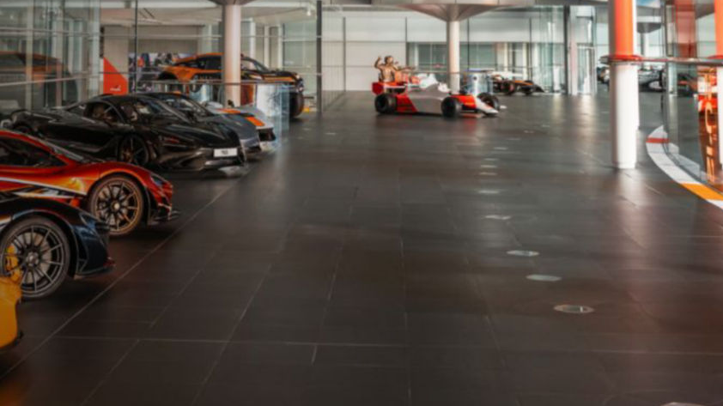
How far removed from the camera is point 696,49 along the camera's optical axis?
675 inches

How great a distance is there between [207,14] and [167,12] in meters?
2.20

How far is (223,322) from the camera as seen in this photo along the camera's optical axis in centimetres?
721

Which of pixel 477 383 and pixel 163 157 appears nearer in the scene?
pixel 477 383

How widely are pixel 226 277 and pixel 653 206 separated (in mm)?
6603

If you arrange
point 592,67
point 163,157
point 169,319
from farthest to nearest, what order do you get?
point 592,67 > point 163,157 > point 169,319

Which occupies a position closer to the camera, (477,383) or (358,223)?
(477,383)

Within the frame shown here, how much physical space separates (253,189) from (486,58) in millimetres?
45113

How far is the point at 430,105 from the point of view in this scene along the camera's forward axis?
3175 cm

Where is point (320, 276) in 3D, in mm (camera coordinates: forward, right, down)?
(8688, -351, 676)

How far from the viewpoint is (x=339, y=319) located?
7.19 meters

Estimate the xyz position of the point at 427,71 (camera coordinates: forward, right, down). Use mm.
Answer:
(52731, 3925, -7776)

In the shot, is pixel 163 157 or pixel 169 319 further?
pixel 163 157

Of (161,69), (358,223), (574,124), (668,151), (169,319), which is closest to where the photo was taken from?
(169,319)

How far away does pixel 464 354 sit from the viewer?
625 centimetres

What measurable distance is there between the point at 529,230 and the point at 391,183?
455cm

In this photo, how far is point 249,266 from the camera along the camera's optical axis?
9.15 metres

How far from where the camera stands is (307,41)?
2192 inches

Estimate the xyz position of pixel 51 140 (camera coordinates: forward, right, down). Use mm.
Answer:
(16084, -5139, -1111)

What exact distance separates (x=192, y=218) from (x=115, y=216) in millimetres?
1323

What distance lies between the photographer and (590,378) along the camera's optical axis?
5712 millimetres

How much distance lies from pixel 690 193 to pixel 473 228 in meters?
4.64

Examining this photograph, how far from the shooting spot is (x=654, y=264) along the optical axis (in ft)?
29.2
